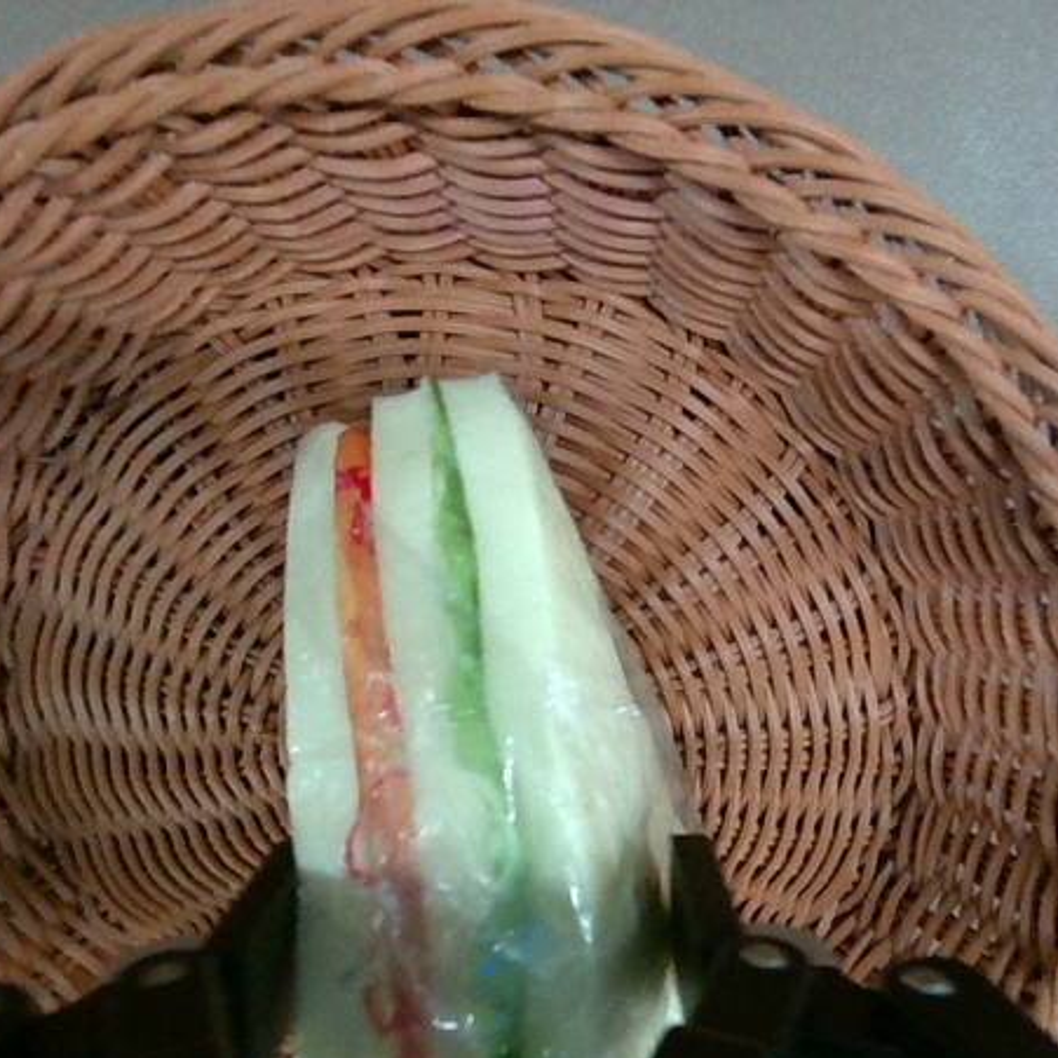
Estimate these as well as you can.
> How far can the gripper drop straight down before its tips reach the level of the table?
2.8 inches
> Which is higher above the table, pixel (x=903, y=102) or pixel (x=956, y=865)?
pixel (x=956, y=865)
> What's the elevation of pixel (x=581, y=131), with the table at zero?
2.2 inches
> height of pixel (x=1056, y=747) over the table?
1.9 inches
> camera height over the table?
8.4 inches
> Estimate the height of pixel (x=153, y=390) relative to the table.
0.7 inches
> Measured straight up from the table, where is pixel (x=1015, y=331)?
2.3 inches
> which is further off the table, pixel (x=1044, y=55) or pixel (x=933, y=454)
pixel (x=933, y=454)
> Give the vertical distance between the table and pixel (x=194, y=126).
2.0 inches
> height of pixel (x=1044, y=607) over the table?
1.9 inches
